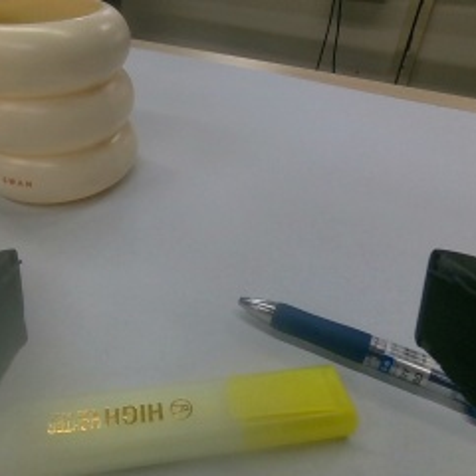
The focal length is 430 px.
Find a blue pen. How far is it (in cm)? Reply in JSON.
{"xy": [391, 361], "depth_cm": 16.1}
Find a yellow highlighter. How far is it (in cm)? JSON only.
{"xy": [252, 411], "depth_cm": 14.0}
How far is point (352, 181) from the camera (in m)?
0.28
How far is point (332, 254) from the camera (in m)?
0.22
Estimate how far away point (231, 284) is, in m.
0.20
